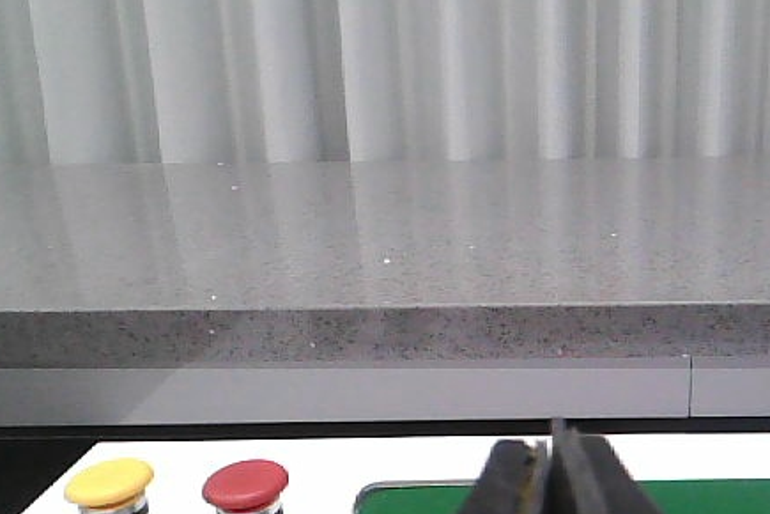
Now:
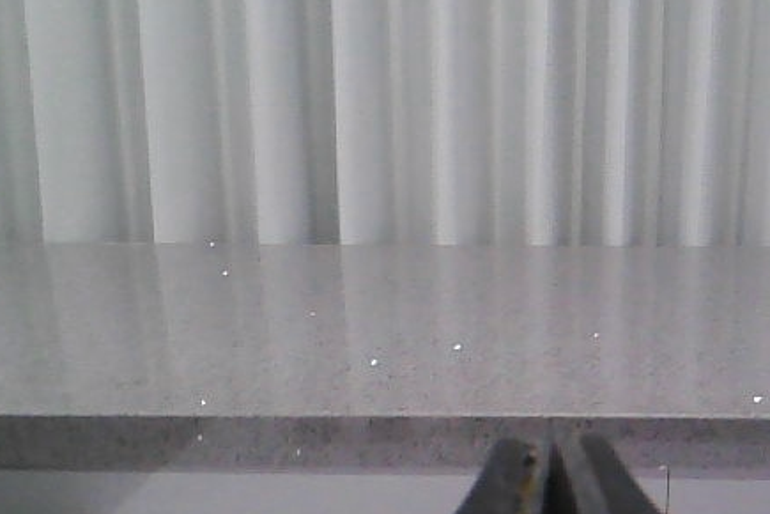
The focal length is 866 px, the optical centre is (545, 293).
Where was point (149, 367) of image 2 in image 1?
[159, 268]
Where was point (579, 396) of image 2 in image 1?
[598, 286]
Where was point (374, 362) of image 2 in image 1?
[387, 261]
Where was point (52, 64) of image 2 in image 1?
out of view
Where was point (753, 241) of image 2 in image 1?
out of view
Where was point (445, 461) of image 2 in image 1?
[461, 353]
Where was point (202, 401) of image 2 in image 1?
[213, 296]
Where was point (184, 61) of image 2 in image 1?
out of view
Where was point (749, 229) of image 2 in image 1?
out of view
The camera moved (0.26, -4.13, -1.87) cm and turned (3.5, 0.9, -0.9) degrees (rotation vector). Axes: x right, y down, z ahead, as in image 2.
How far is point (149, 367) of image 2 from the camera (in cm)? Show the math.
Match in image 1: (159, 268)
Lens distortion: small
With the camera's turn undone = (159, 268) rotated by (-3.5, -0.9, 0.9) degrees = (143, 315)
Parallax in y = 315 - 367 = -52 px
Pixels from centre = 315 - 293 = 22 px
Depth = (focal length * move down - pixels from centre * move ahead) / parallax = (866 * (-4.13) - 22 * (-1.87)) / (-52) = (-3576.58 - (-41.14)) / (-52) = -3535.44 / (-52) = 68.0 cm
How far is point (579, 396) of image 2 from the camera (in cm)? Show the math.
Match in image 1: (598, 286)
Lens distortion: small
With the camera's turn undone = (598, 286) rotated by (-3.5, -0.9, 0.9) degrees = (584, 340)
Parallax in y = 340 - 396 = -56 px
Pixels from centre = 340 - 293 = 47 px
Depth = (focal length * move down - pixels from centre * move ahead) / parallax = (866 * (-4.13) - 47 * (-1.87)) / (-56) = (-3576.58 - (-87.89)) / (-56) = -3488.69 / (-56) = 62.3 cm
